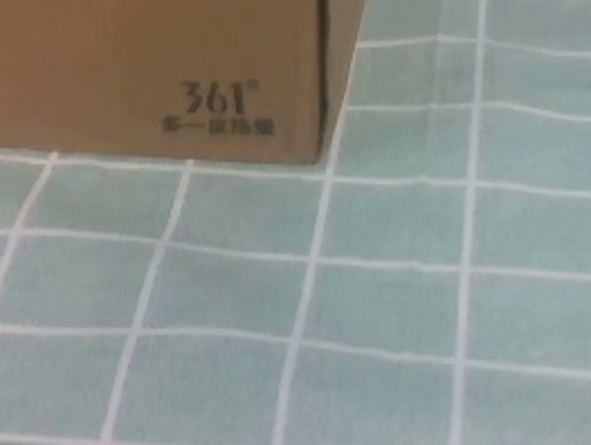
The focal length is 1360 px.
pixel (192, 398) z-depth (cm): 37.2
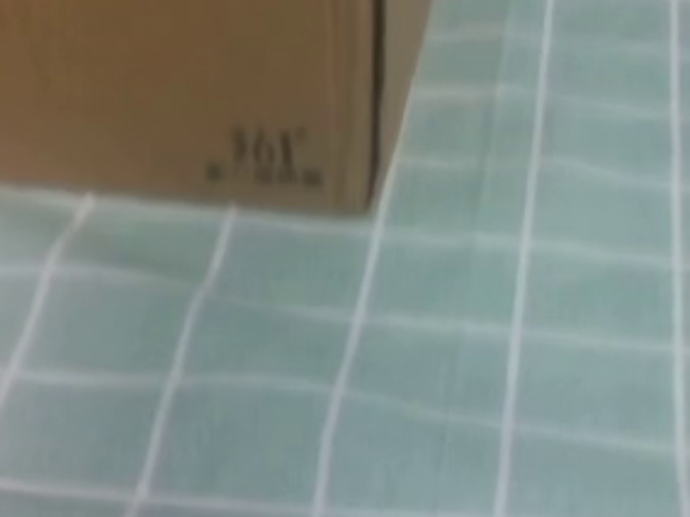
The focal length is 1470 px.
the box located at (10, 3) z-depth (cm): 42.1
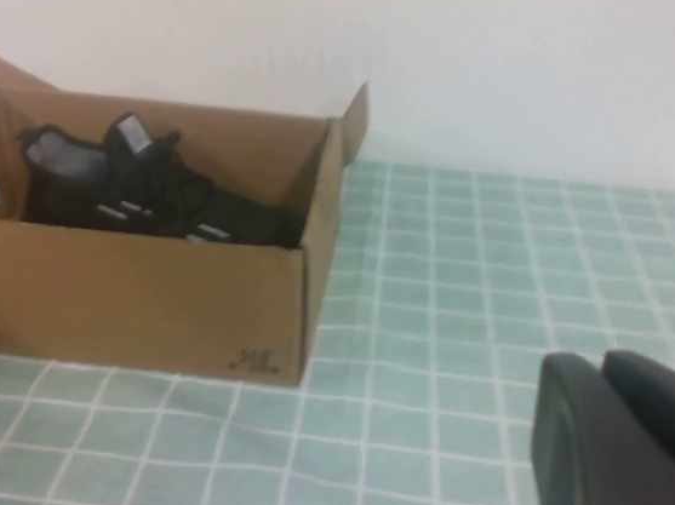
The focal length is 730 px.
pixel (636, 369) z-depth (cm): 10.9
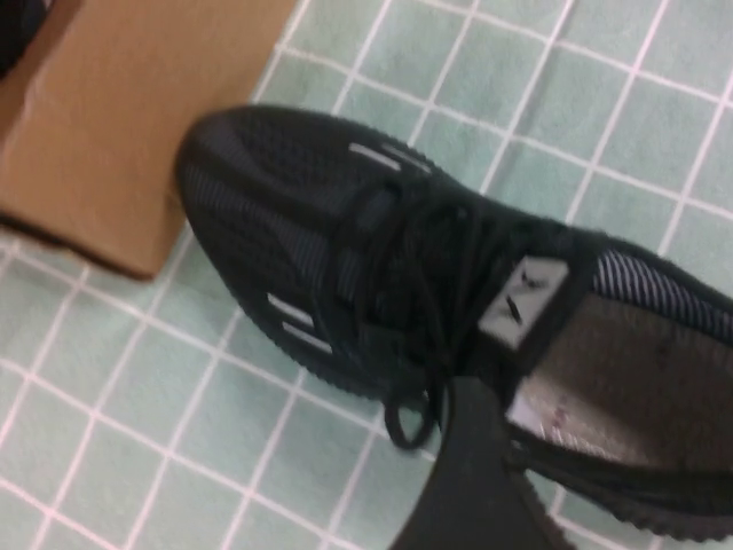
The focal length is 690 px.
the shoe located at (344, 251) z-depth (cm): 24.1
